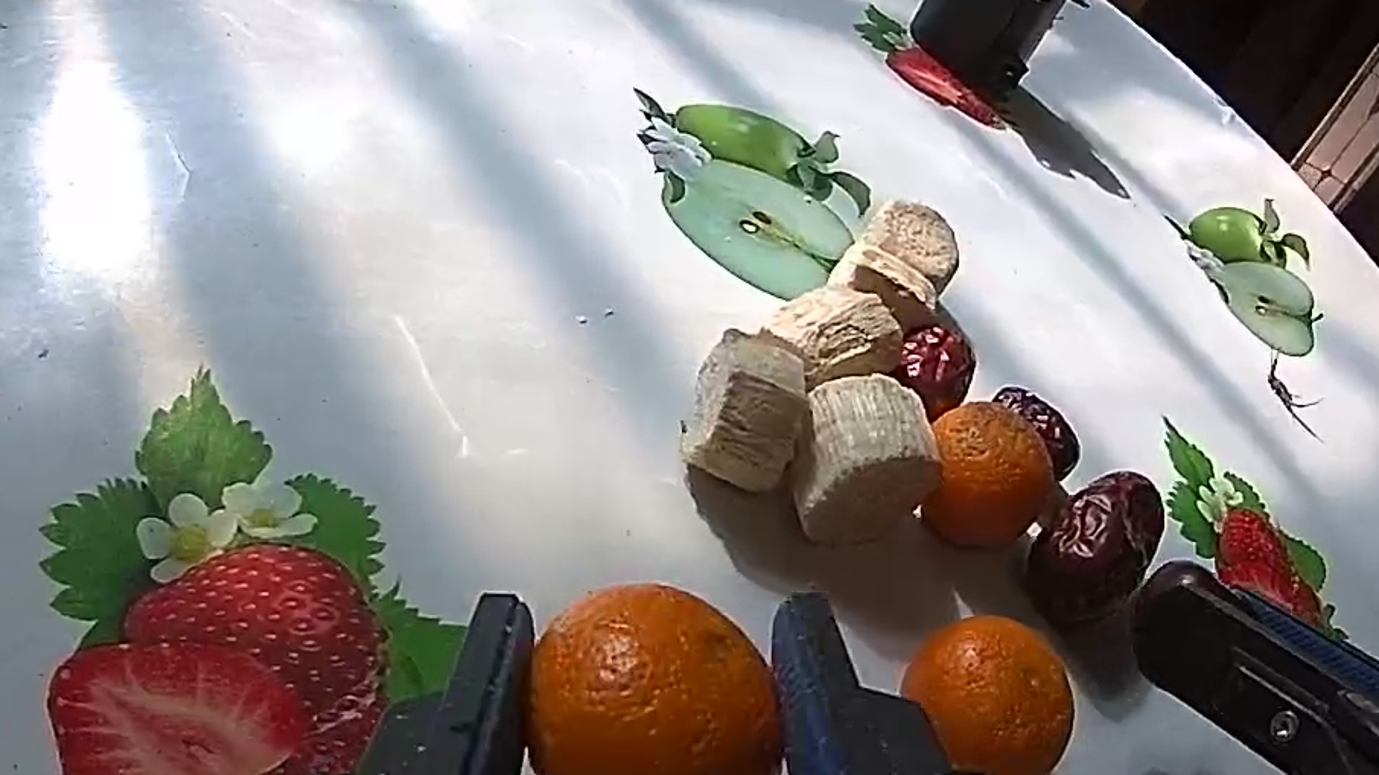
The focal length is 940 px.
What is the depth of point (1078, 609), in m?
0.183
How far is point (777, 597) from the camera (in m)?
0.171
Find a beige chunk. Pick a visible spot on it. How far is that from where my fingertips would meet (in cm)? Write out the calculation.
Where the fingertips would meet: at (652, 618), depth ≈ 13.1 cm
Beige chunk: at (746, 424), depth ≈ 17.0 cm
Ahead = object depth − fingertip depth = 17.0 − 13.1 = 3.9 cm
Right of the fingertips ≈ 1.7 cm
Down from the fingertips ≈ -2.6 cm
Total distance = √(ahead² + right² + down²) = √(3.9² + 1.7² + (-2.6)²) = 5.0 cm
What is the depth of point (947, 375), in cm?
20.6
